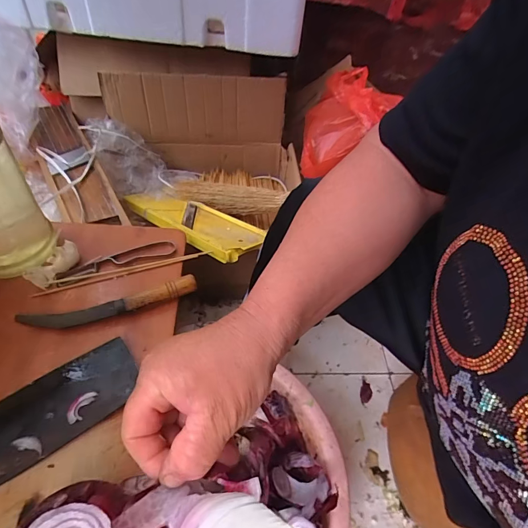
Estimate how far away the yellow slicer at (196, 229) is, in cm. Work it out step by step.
Edges: (126, 196), (251, 250)
Real size: about 25.5 cm
Size in pixels = sqrt((251 - 126)^2 + (250 - 196)^2) = 136 px
Focal length: about 360 px
Distance = focal length * real size / size in pixels = 360 * 25.5 / 136 = 67.5 cm
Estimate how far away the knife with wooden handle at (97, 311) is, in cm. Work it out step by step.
Edges: (17, 322), (196, 280)
Real size: about 23.8 cm
Size in pixels = sqrt((196 - 17)^2 + (322 - 280)^2) = 184 px
Distance = focal length * real size / size in pixels = 360 * 23.8 / 184 = 46.6 cm
